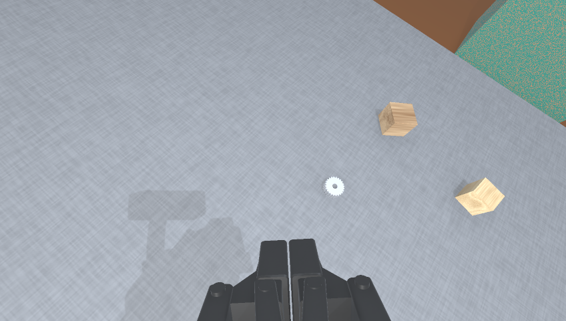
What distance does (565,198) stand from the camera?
1.258ft

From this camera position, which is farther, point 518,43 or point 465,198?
point 518,43

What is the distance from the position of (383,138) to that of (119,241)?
35.2cm

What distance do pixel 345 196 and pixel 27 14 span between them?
503mm

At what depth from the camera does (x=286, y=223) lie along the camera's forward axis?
11.84 inches

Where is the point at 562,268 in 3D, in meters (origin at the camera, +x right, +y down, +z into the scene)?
(0.368, 0.142, 0.336)

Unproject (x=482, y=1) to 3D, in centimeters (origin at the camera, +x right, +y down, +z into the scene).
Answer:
(162.2, -128.6, 207.9)

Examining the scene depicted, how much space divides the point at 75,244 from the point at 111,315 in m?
0.080

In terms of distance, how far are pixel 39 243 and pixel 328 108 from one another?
36.9 cm

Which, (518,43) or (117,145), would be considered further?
(518,43)

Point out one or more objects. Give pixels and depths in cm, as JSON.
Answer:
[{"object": "block", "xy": [397, 119], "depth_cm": 34.7}, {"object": "cube", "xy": [480, 196], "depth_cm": 32.2}, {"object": "gear", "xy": [336, 185], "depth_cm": 32.2}]

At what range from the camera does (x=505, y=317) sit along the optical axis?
11.76 inches

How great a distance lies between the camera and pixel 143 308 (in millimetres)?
246

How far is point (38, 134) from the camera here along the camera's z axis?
295 mm

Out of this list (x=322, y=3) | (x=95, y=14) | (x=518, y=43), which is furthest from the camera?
(x=518, y=43)

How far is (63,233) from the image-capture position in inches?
10.24

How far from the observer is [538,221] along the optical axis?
360 mm

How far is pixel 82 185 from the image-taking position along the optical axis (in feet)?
0.922
